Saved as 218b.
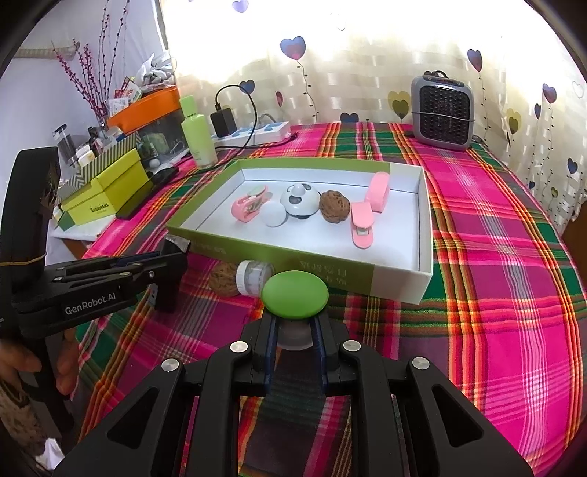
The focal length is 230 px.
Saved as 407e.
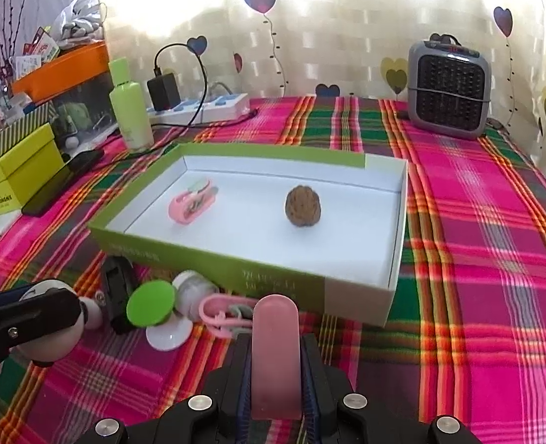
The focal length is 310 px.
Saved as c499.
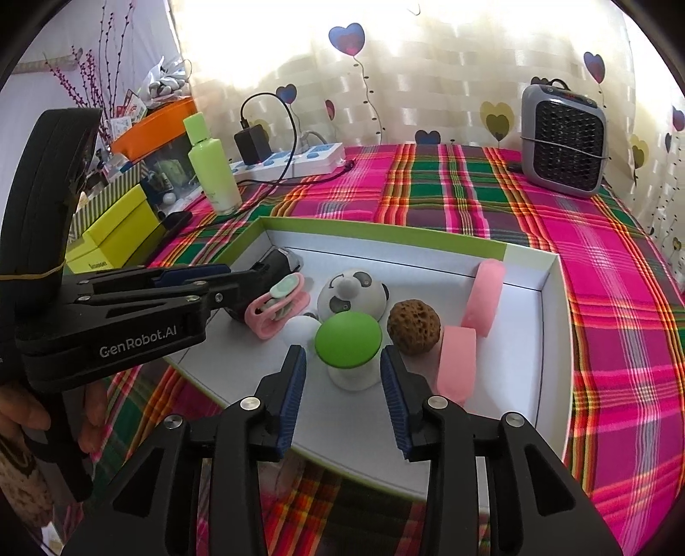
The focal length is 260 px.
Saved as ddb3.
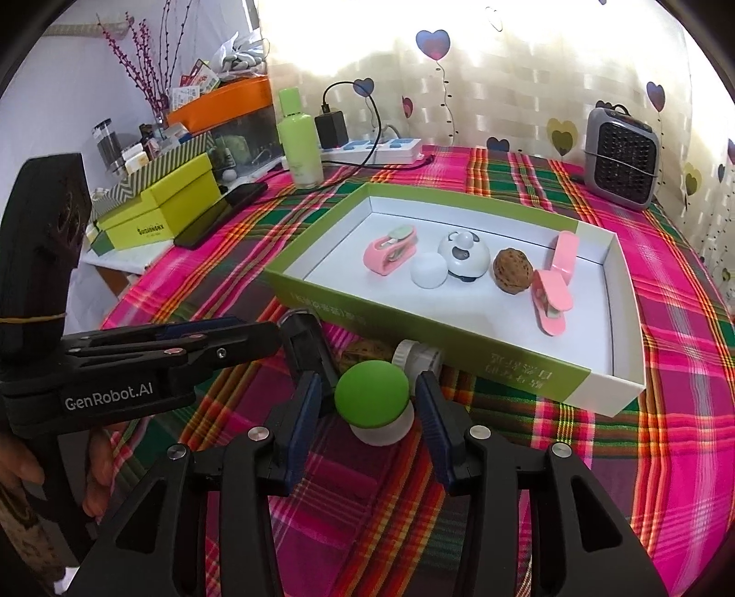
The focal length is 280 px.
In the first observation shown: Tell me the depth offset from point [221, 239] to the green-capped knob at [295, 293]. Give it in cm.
-7.0 cm
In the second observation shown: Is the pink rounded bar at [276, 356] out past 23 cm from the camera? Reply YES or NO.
NO
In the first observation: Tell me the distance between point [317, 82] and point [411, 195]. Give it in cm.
41.2 cm
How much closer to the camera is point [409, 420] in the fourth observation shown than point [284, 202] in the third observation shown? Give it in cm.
18.4 cm
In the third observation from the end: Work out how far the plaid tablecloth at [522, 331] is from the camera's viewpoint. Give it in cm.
14.1 cm
